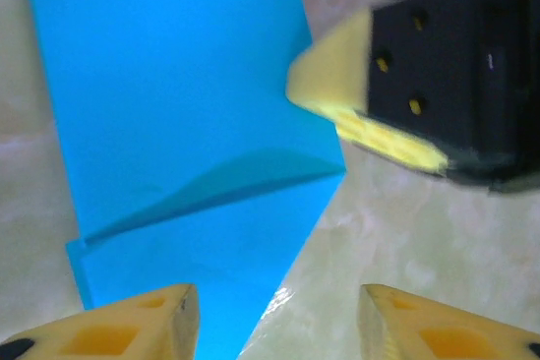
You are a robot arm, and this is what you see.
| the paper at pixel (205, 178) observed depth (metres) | 0.14 |
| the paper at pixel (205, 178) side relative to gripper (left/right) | left |
